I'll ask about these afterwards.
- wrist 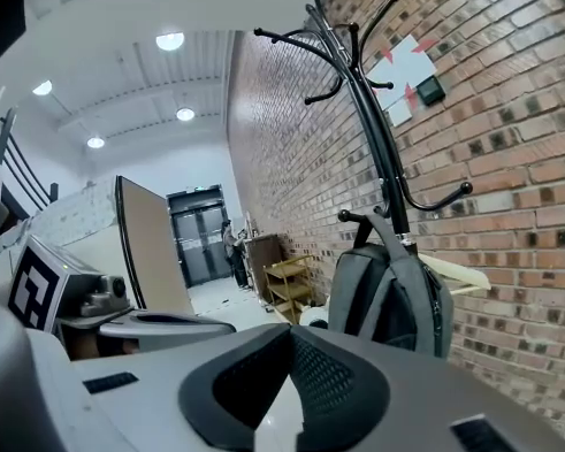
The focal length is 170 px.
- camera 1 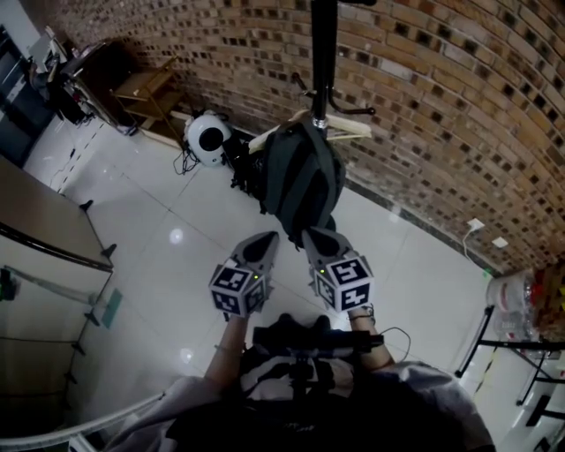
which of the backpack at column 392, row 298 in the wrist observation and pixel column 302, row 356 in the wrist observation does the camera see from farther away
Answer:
the backpack at column 392, row 298 in the wrist observation
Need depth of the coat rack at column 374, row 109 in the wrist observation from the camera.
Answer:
around 298 millimetres
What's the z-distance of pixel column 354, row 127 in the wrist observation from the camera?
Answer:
around 796 millimetres
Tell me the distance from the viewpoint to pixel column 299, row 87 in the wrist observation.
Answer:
around 1142 millimetres
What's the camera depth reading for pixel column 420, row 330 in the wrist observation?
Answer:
around 153 millimetres
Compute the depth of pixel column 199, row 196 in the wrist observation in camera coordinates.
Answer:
around 5036 millimetres
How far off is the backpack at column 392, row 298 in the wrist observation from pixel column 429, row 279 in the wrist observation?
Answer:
around 62 millimetres
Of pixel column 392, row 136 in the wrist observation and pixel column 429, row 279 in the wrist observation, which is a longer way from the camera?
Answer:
pixel column 392, row 136 in the wrist observation
